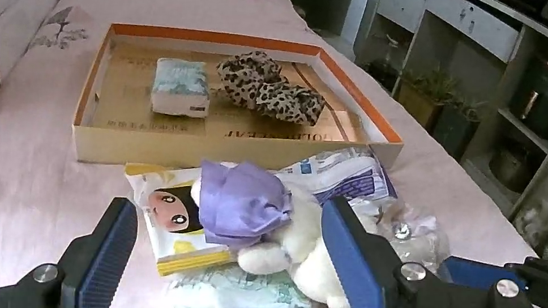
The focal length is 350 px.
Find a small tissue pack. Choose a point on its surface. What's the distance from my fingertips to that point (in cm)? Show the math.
Where the fingertips would meet: pixel (230, 202), depth ≈ 13.1 cm
Small tissue pack: pixel (182, 88), depth ≈ 31.1 cm
Ahead = object depth − fingertip depth = 31.1 − 13.1 = 18.0 cm
Right of the fingertips ≈ -4.4 cm
Down from the fingertips ≈ -5.6 cm
Straight-line distance = √(ahead² + right² + down²) = √(18.0² + (-4.4)² + (-5.6)²) = 19.4 cm
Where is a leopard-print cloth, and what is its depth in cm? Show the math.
Pixel: (270, 85)
Edges: (226, 60), (313, 126)
Span in the image = √((313 − 226)² + (126 − 60)²) = 109 px
Real span ≈ 11.0 cm
Distance = focal length × real span ÷ span in the image = 350 × 11.0 ÷ 109 = 35.3 cm
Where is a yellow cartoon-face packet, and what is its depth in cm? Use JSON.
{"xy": [174, 221], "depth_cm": 19.7}
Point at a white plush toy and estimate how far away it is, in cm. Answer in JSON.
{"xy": [309, 255], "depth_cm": 15.4}
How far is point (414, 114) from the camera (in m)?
1.435
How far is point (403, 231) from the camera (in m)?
0.217
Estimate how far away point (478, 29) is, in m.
1.078
